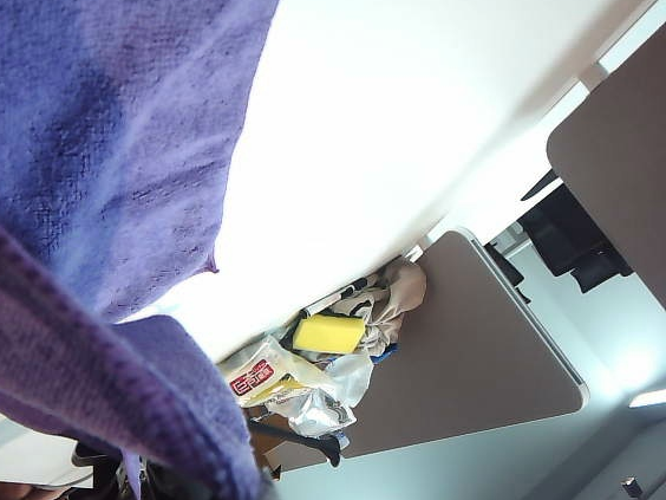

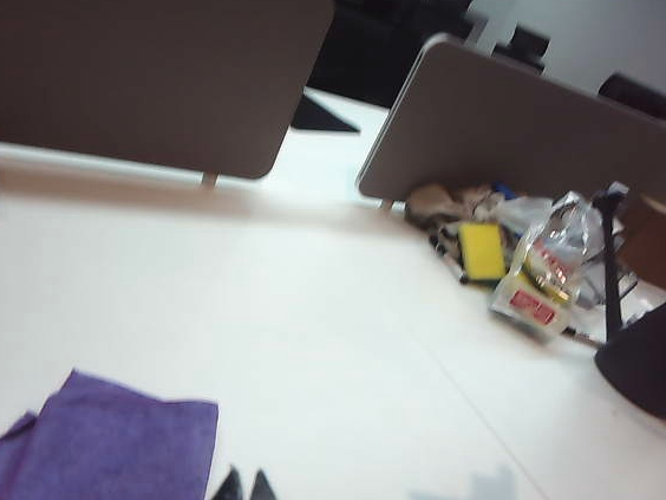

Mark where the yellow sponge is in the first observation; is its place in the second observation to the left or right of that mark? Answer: Right
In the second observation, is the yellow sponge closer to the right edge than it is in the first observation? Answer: Yes
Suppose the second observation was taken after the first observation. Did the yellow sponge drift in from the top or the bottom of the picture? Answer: The bottom
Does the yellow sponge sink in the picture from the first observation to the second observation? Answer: No
